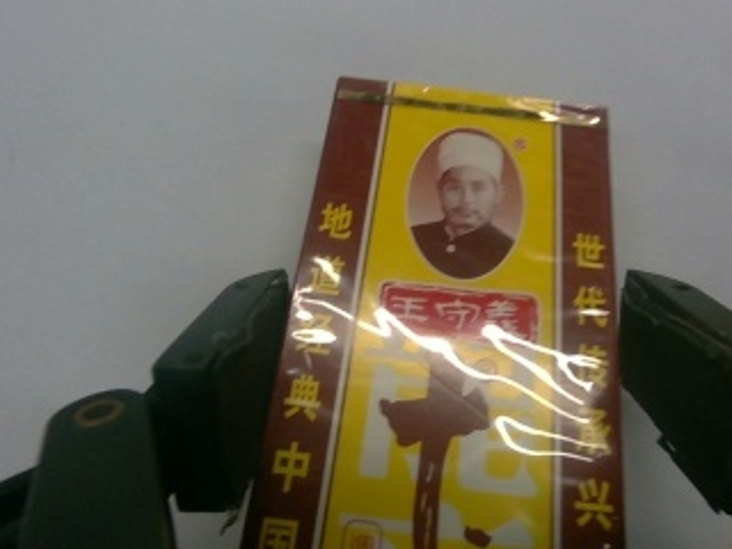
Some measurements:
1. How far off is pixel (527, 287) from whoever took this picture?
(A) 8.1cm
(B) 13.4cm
(A)
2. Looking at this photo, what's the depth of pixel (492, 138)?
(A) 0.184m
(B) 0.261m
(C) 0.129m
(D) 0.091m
(D)
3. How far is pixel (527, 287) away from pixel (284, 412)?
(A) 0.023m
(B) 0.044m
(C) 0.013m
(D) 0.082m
(B)
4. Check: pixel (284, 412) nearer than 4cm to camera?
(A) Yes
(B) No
(B)
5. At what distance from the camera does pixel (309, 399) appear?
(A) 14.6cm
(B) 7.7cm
(B)
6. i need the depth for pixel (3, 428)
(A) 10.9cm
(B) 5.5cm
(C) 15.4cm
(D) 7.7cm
(A)
